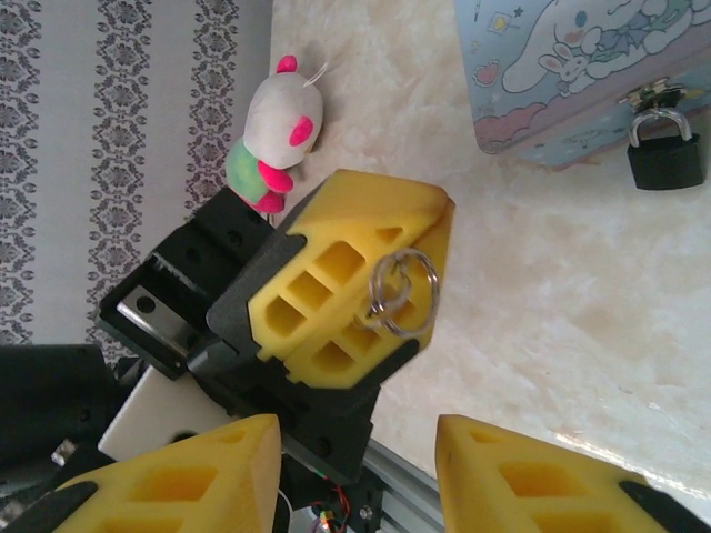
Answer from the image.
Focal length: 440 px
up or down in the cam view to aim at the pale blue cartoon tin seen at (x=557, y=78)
Looks like up.
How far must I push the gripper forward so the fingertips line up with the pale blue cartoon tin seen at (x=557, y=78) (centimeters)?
Around 17.7 centimeters forward.
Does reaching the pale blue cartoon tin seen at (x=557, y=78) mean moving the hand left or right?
The answer is right.
